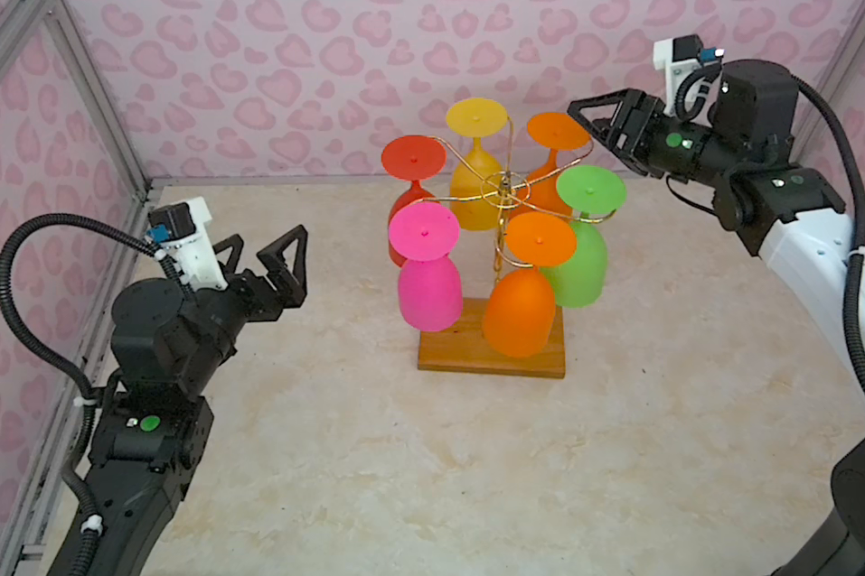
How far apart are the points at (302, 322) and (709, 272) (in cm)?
65.6
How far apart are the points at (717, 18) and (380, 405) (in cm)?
76.5
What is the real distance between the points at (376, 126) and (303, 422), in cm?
51.5
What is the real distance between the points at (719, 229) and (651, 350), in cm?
28.6
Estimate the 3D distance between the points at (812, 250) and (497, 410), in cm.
51.2
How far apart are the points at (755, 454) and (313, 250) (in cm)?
72.2
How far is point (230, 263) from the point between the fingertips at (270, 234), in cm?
5.8
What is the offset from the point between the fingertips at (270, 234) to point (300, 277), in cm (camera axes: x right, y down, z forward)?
4.3, 4.4, -5.5
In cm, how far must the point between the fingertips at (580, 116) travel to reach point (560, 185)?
9.5
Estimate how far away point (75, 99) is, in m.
1.068
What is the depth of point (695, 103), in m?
0.704
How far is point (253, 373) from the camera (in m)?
0.988
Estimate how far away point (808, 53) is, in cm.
107.2
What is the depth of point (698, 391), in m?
0.963
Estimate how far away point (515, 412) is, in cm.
94.5
